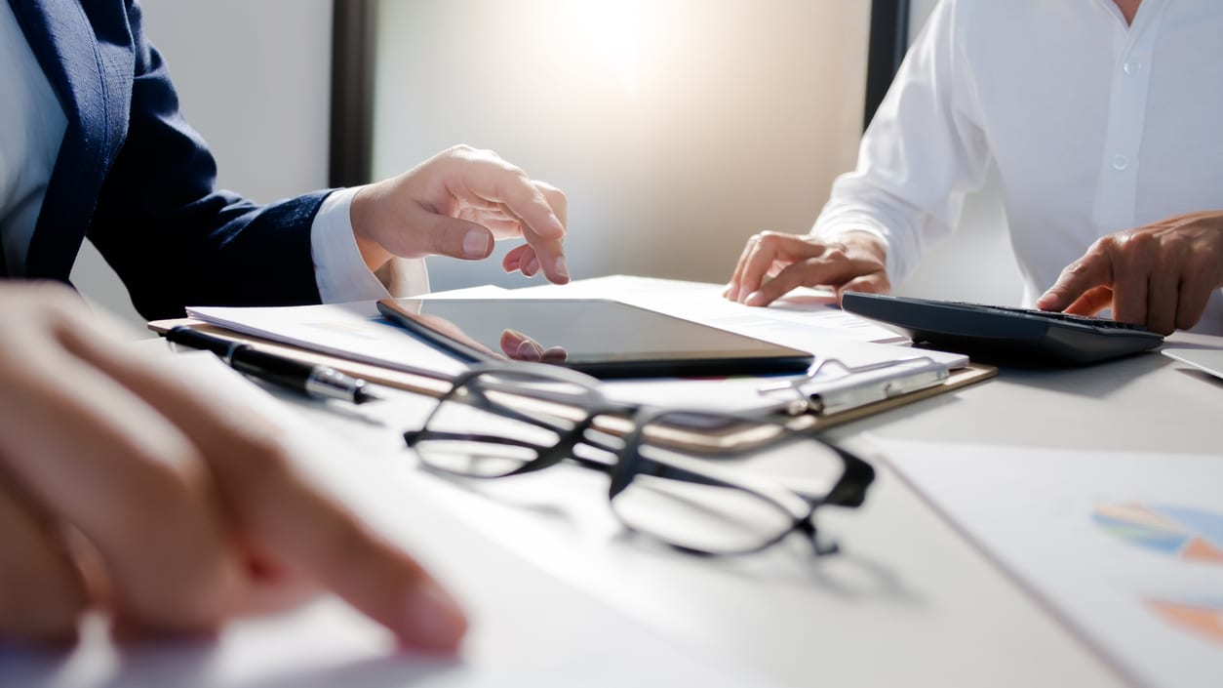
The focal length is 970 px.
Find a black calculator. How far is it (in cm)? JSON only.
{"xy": [1006, 331], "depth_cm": 45.4}
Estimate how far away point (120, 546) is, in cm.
19.2
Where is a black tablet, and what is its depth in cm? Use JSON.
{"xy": [587, 336], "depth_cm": 42.3}
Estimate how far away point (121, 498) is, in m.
0.19
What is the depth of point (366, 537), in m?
0.20
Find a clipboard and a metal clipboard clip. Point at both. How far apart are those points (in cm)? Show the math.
Clipboard: pixel (442, 385), depth: about 36.5 cm
Metal clipboard clip: pixel (855, 384), depth: about 35.9 cm
Difference across the image: about 15.3 cm
Depth difference = 36.5 - 35.9 = 0.6 cm
Straight-line distance = sqrt(difference across the image^2 + depth difference^2) = sqrt(15.3^2 + 0.6^2) = 15.3 cm
